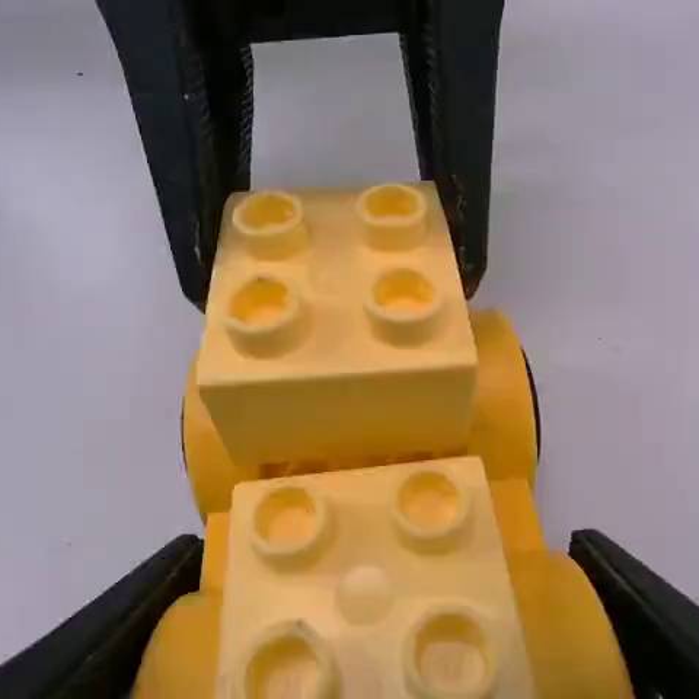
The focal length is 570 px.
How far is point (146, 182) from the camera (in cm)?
19.2
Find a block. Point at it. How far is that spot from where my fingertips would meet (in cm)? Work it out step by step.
Where the fingertips would meet: pixel (391, 565), depth ≈ 9.5 cm
Block: pixel (367, 589), depth ≈ 6.3 cm
Forward = object depth − fingertip depth = 6.3 − 9.5 = -3.2 cm
Right of the fingertips ≈ -0.3 cm
Down from the fingertips ≈ -0.9 cm
Straight-line distance = √(forward² + right² + down²) = √((-3.2)² + (-0.3)² + (-0.9)²) = 3.3 cm
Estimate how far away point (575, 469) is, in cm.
11.6
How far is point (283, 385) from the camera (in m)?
0.067
